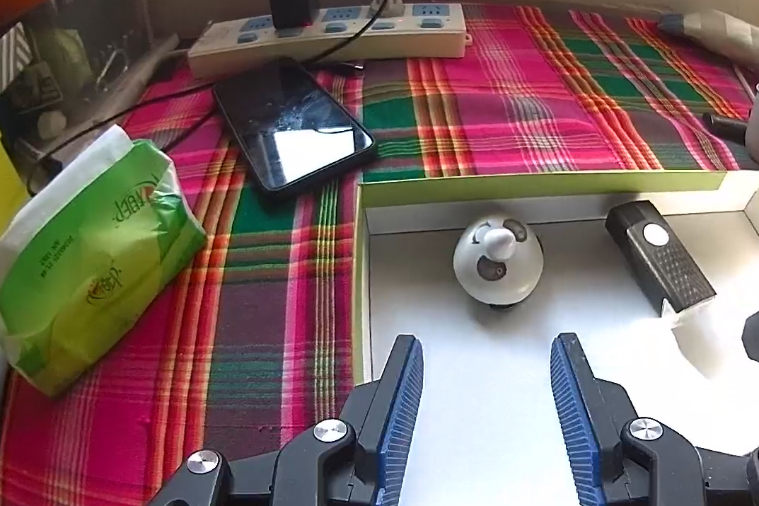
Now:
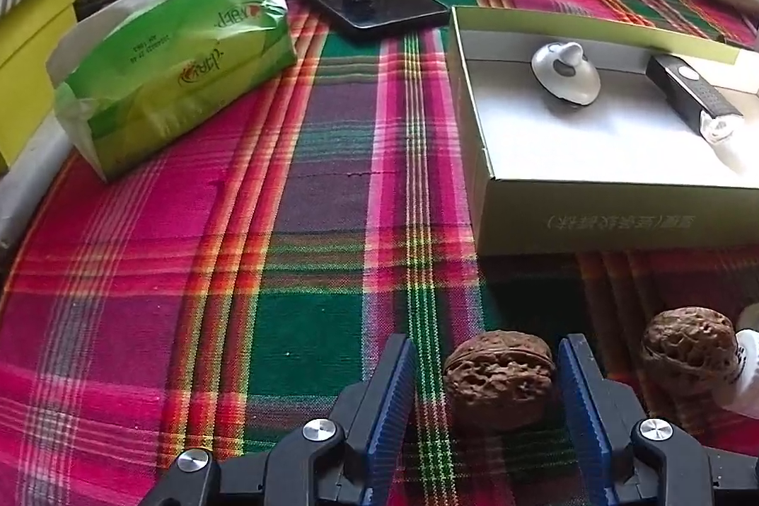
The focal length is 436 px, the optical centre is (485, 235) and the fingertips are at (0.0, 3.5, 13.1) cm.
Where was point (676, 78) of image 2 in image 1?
[639, 247]
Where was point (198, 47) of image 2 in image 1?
[98, 262]
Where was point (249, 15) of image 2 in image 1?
[145, 201]
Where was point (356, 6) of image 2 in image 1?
[273, 143]
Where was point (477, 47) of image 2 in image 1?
[394, 222]
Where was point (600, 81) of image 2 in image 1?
[543, 259]
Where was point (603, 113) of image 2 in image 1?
[544, 305]
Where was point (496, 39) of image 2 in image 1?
[416, 212]
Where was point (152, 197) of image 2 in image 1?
[94, 430]
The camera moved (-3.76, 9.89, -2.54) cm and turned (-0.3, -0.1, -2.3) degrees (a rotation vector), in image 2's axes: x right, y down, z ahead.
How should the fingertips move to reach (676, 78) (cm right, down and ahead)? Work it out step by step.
In image 1: (639, 247)
Lens distortion: too large to triangulate
Depth by eye ≈ 22.3 cm
Right of the camera ≈ 11.1 cm
Down from the camera ≈ -9.1 cm
From the fingertips = (right, down, depth) - fingertips = (11.1, -9.1, 22.3) - (0.0, 3.5, 13.1) = (11.1, -12.6, 9.2) cm
Between the fingers? no
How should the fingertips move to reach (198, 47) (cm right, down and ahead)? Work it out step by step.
In image 1: (98, 262)
Lens distortion: too large to triangulate
Depth by eye ≈ 16.9 cm
Right of the camera ≈ -14.4 cm
Down from the camera ≈ -9.5 cm
From the fingertips = (right, down, depth) - fingertips = (-14.4, -9.5, 16.9) - (0.0, 3.5, 13.1) = (-14.4, -13.0, 3.8) cm
Between the fingers? no
